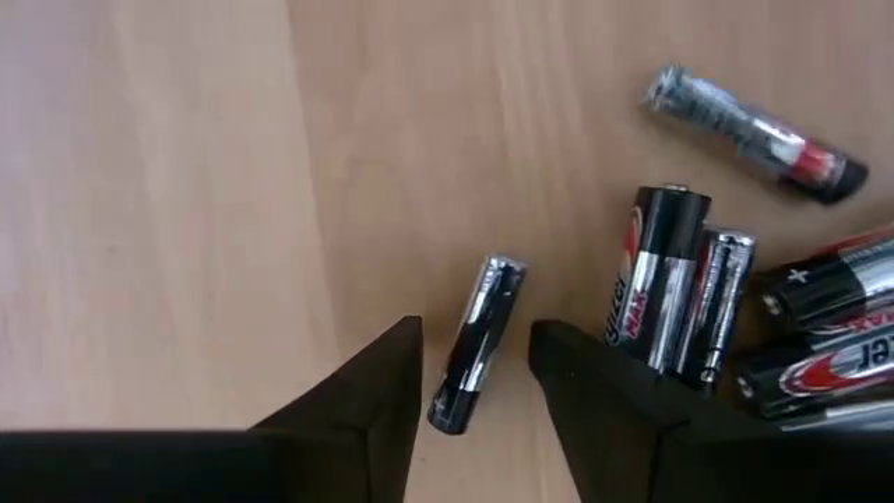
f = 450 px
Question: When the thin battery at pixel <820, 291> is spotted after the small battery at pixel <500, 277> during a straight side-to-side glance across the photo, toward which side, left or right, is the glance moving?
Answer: right

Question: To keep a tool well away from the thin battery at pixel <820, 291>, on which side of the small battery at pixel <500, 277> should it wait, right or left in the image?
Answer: left

